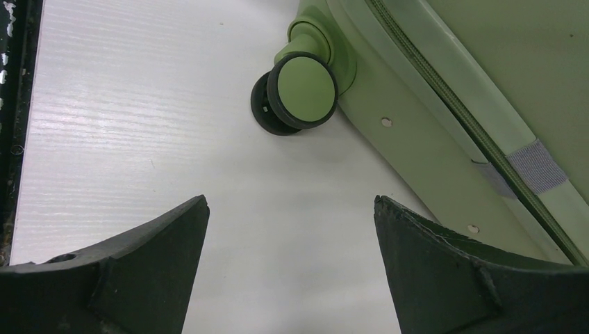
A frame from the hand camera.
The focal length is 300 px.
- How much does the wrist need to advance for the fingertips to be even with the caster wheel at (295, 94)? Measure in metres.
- Around 0.089 m.
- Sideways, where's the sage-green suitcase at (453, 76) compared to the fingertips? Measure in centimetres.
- 8.8 cm right.
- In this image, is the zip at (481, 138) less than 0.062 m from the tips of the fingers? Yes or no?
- No.
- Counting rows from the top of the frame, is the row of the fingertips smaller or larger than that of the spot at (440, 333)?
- Smaller.
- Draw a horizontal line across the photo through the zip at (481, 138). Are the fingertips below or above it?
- Below.
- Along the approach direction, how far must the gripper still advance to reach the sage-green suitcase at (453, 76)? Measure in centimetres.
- Around 5.8 cm.
